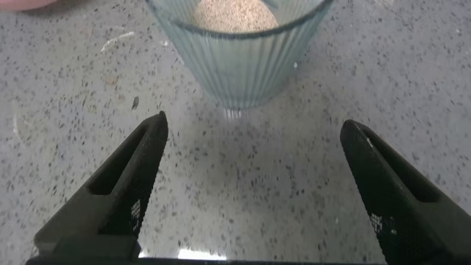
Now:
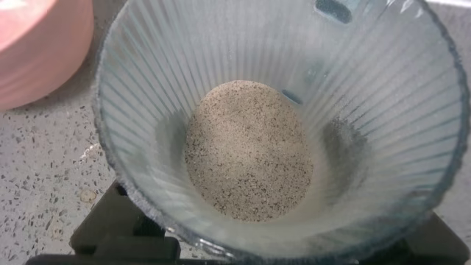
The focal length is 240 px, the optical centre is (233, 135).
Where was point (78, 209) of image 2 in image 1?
[105, 90]
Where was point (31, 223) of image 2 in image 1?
[70, 101]
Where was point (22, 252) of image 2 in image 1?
[68, 121]
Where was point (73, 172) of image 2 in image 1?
[96, 63]
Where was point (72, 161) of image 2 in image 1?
[94, 54]
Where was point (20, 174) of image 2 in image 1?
[54, 66]
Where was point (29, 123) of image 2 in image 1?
[54, 26]
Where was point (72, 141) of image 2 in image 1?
[92, 39]
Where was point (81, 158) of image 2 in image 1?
[101, 51]
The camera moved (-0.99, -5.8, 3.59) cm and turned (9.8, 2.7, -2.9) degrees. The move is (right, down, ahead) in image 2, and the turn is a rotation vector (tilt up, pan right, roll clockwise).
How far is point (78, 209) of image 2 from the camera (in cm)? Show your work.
Same point in image 1: (105, 90)
Lens distortion: small
Without the rotation = (105, 90) rotated by (-9.8, -2.7, 2.9) degrees = (94, 124)
Disparity in y = 124 − 209 = -85 px
Pixels from centre = 124 − 135 = -11 px
Depth = (focal length × move down − pixels from centre × move ahead) ÷ disparity = (240 × (-5.8) − (-11) × 3.59) ÷ (-85) = (-1392 − (-39.49)) ÷ (-85) = -1352.51 ÷ (-85) = 15.9 cm
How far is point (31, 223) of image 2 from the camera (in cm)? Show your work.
Same point in image 1: (70, 101)
Lens distortion: small
Without the rotation = (70, 101) rotated by (-9.8, -2.7, 2.9) degrees = (56, 133)
Disparity in y = 133 − 223 = -90 px
Pixels from centre = 133 − 135 = -2 px
Depth = (focal length × move down − pixels from centre × move ahead) ÷ disparity = (240 × (-5.8) − (-2) × 3.59) ÷ (-90) = (-1392 − (-7.18)) ÷ (-90) = -1384.82 ÷ (-90) = 15.4 cm
